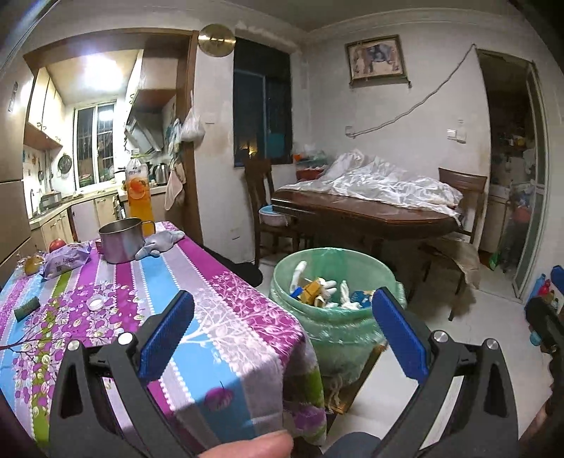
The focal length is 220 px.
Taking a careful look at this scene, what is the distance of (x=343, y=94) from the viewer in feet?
5.930

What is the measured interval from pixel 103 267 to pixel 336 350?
568mm

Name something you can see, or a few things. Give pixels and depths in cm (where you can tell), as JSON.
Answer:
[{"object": "small white cap", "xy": [95, 302]}, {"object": "purple striped tablecloth", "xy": [116, 317], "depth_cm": 25.8}, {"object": "steel pot", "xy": [122, 239], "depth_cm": 43.0}, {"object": "orange drink bottle", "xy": [139, 192], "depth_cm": 57.5}, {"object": "dark green roll", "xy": [26, 308]}, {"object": "purple snack packet", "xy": [65, 262]}]

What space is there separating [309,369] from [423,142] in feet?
6.081

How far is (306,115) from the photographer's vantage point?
2.175 meters

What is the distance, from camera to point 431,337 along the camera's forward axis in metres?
0.061

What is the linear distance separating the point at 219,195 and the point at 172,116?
95.3cm

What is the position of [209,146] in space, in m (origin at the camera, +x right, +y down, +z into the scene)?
(-0.573, -0.668, 1.507)

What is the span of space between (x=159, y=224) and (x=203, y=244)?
3.038 feet

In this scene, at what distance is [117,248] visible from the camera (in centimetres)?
42.5

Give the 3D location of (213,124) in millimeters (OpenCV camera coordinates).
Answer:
(-554, -843, 1481)

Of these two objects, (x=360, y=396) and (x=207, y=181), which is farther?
(x=207, y=181)

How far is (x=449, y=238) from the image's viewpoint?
118.3 cm

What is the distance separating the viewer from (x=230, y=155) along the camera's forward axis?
1664mm

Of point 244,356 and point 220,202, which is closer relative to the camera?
point 244,356

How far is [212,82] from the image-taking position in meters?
1.346

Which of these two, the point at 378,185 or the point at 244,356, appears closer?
the point at 244,356

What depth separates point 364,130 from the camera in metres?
1.780
